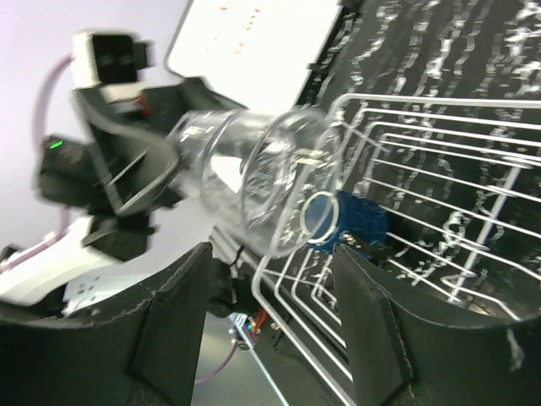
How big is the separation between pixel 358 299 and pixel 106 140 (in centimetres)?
21.7

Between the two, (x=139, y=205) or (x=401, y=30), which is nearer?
(x=139, y=205)

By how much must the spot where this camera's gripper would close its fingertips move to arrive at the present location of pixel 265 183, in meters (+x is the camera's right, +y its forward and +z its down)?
(-0.003, 0.023, -0.031)

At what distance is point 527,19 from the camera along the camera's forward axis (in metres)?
0.400

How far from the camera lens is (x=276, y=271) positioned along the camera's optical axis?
2.047 ft

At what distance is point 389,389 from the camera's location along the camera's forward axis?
7.7 cm

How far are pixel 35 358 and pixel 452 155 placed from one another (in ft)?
1.530

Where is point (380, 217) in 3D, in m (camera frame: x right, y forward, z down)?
(0.141, 0.435, 0.015)

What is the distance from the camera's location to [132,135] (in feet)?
0.695

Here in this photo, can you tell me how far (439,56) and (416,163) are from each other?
170 millimetres

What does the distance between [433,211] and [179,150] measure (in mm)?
346

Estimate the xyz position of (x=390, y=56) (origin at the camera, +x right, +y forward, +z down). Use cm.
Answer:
(20.0, 56.6, -25.9)

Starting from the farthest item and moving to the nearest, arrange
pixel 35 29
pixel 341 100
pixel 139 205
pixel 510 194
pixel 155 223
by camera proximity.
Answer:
pixel 155 223, pixel 35 29, pixel 341 100, pixel 510 194, pixel 139 205

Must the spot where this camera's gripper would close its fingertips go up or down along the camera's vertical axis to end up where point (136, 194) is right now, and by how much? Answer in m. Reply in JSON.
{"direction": "up", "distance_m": 0.027}

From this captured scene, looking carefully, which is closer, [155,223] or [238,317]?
[238,317]

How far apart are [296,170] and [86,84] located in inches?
8.20

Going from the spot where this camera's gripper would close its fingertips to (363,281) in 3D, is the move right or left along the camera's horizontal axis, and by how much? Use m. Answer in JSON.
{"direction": "right", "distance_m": 0.028}

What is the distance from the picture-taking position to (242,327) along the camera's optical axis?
659mm

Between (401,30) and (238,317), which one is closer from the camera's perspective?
(401,30)

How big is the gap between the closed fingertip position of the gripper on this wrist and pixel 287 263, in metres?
0.459

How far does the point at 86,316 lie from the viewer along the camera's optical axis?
6.7cm

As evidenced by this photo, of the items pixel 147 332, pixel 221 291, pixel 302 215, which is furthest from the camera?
pixel 221 291

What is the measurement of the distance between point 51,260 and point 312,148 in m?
0.383

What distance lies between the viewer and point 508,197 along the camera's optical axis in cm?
35.6

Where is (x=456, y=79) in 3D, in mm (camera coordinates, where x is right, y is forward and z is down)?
(251, 449, -175)

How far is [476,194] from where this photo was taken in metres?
0.383

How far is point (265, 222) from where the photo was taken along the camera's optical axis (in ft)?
0.588
